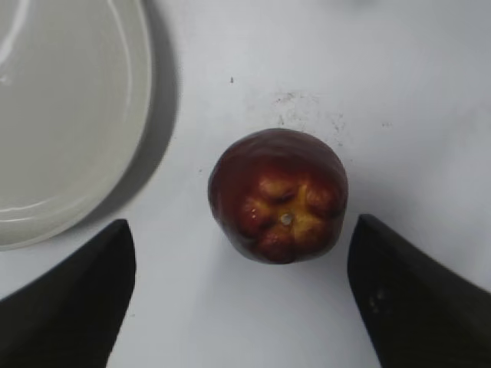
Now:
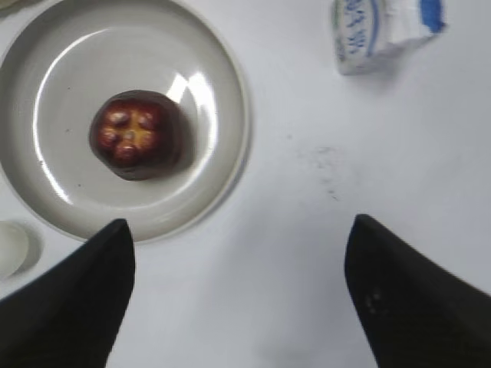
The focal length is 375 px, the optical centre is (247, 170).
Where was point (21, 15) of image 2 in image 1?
out of view
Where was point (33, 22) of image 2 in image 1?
out of view
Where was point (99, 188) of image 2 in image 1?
out of view
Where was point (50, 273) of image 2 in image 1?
on the gripper
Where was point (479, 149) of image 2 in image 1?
out of view
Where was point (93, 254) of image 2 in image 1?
on the gripper
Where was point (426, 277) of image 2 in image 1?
on the gripper
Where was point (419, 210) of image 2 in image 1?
out of view
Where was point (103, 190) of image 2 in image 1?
out of view
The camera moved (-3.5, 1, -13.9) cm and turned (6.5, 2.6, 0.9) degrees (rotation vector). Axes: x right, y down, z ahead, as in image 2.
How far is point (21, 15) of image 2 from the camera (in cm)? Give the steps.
In image 1: out of view, so can't triangulate
Depth by eye ≈ 29.8 cm
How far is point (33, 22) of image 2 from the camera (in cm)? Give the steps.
In image 1: out of view, so can't triangulate
Depth by eye ≈ 28.5 cm
